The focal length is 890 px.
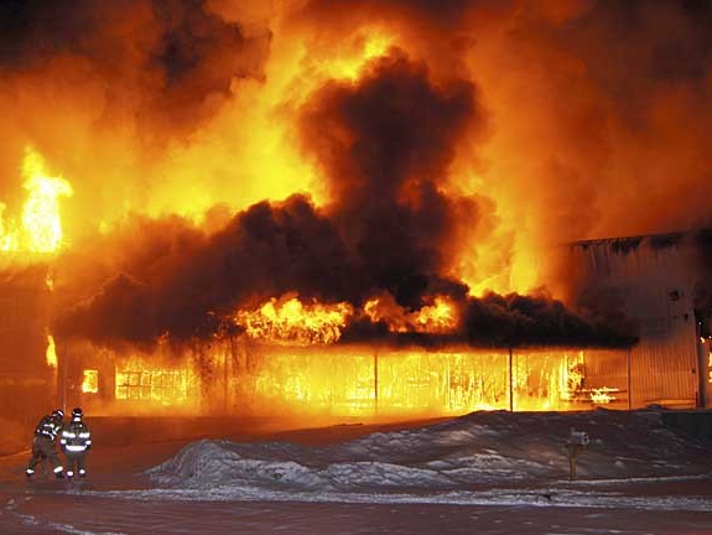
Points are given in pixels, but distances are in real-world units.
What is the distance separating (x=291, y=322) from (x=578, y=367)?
1041 centimetres

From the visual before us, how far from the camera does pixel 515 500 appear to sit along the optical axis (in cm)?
1469

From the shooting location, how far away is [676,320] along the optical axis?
31400 mm

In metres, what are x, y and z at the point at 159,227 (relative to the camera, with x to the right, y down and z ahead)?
(-7.39, -1.51, 33.55)

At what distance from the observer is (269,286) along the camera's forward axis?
29.5m

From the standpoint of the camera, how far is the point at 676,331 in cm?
3128

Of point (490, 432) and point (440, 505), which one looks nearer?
point (440, 505)

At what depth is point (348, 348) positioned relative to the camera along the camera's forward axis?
29112 mm

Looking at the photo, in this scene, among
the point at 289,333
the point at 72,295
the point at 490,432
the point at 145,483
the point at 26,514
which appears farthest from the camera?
the point at 72,295

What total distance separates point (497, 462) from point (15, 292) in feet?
92.0

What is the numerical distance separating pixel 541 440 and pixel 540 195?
19624 millimetres

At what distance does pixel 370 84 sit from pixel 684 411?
15.3 m

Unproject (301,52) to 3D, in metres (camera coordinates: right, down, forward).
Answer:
(-2.06, -8.14, 33.84)

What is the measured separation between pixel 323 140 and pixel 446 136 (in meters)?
4.54

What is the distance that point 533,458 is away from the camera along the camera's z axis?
760 inches

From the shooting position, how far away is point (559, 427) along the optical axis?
72.3 ft

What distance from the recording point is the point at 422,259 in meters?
31.1

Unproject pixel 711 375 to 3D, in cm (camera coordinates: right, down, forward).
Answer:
(1207, 368, 3031)

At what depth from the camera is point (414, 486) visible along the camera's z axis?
1717cm

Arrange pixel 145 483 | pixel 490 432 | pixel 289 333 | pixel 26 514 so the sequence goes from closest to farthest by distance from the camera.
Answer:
1. pixel 26 514
2. pixel 145 483
3. pixel 490 432
4. pixel 289 333

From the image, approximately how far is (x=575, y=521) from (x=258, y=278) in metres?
18.6

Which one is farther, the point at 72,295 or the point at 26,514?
the point at 72,295

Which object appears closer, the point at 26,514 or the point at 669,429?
the point at 26,514
